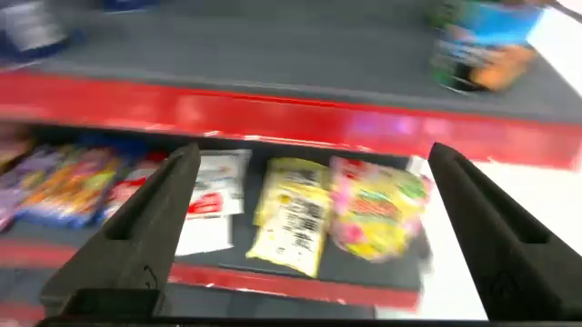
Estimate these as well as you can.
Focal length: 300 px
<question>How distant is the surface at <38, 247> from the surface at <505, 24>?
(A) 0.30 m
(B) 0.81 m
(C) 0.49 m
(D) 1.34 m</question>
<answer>B</answer>
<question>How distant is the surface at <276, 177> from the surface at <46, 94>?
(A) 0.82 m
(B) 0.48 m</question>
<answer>B</answer>
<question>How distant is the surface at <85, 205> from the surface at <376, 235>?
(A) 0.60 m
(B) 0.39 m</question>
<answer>A</answer>
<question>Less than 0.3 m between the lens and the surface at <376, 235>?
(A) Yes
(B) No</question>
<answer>B</answer>
